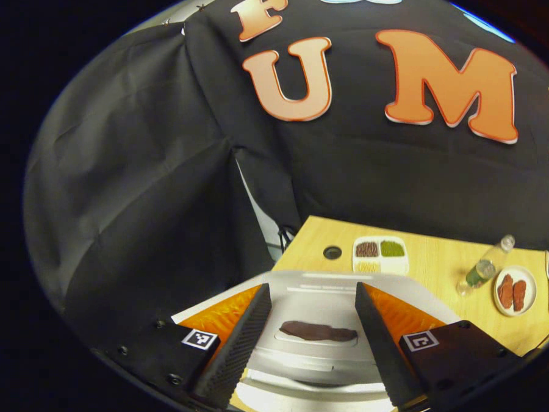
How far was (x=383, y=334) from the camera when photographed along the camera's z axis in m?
0.067

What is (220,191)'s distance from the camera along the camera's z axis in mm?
832

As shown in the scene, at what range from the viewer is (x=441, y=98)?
0.777 ft

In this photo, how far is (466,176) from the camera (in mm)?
302

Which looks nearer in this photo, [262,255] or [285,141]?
[285,141]

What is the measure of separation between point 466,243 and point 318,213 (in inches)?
24.49

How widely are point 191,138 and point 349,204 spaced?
664 mm

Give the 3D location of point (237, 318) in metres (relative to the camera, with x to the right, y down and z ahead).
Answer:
(-0.025, 0.074, 0.096)

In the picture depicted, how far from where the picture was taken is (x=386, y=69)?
0.926 feet

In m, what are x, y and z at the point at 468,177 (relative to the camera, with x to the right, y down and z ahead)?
(0.475, -0.090, 0.302)

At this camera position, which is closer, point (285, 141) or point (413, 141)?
point (413, 141)

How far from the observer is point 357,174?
0.557 meters

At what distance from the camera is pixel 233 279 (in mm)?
1003

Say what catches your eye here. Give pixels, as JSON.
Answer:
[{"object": "rice cooker lid", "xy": [318, 305]}]

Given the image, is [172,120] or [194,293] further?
[194,293]

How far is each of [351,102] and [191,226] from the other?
2.362 ft

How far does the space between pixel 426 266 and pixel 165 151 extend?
924 millimetres

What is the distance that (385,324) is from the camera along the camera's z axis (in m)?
0.073
